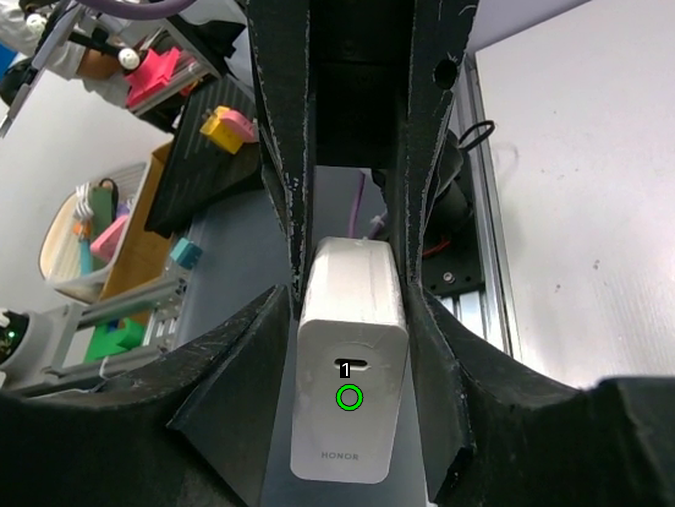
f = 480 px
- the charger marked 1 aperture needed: 0.032 metres.
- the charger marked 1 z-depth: 0.143 metres.
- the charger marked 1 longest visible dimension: 0.081 metres.
